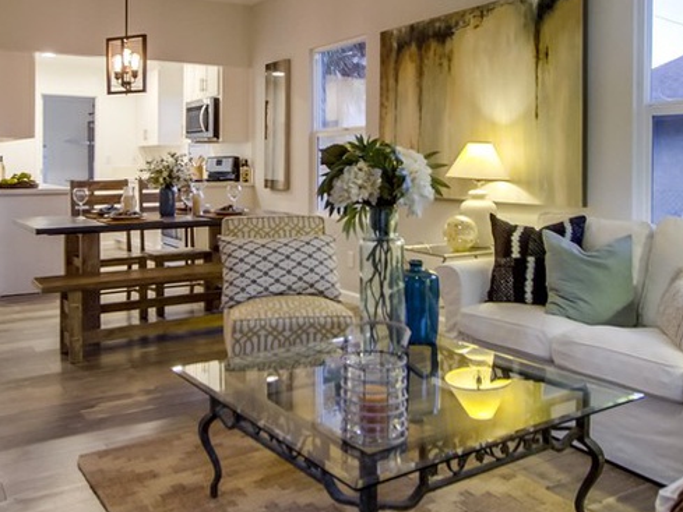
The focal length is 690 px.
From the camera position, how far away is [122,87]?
4.96m

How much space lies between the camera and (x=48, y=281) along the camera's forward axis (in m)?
3.99

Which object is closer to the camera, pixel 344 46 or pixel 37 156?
pixel 344 46

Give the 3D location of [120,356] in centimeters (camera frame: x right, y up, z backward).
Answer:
(-134, -59, -422)

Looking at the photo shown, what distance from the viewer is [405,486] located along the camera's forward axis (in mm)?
2564

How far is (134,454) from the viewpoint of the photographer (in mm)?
2854

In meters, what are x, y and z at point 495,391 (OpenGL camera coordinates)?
(0.49, -0.42, -2.31)

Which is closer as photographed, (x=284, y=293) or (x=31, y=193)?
(x=284, y=293)

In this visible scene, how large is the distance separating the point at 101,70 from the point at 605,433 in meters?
8.14

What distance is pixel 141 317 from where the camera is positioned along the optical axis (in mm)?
4786

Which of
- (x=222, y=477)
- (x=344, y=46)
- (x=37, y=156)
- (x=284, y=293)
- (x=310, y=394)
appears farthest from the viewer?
(x=37, y=156)

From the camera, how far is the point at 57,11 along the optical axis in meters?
5.82

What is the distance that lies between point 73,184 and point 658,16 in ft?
14.2

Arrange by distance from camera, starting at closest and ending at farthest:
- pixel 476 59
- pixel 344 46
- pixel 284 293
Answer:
pixel 284 293
pixel 476 59
pixel 344 46

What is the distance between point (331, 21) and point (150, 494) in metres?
4.24

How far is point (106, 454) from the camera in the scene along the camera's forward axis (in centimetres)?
285

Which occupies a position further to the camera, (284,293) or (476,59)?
(476,59)

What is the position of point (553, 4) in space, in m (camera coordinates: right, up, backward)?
(1.17, 1.40, -3.73)

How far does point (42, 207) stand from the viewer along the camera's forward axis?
19.9 ft

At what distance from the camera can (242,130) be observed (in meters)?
7.02

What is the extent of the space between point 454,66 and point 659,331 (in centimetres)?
220

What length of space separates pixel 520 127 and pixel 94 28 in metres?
4.06

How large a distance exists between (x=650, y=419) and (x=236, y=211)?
3206 mm
